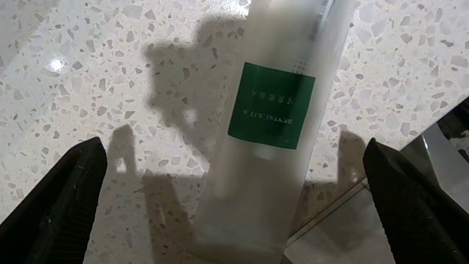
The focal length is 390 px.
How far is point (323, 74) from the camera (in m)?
0.144
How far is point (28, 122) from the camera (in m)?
0.174
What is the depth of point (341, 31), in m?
0.141
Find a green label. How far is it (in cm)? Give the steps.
Pixel: (273, 97)
Endpoints: (262, 143), (279, 70)
Apparent size = sqrt((279 - 262)^2 + (143 - 70)^2) = 75 px
Physical size: about 2.8 cm
Distance from the camera = focal length * physical size / apparent size = 390 * 2.8 / 75 = 14.6 cm
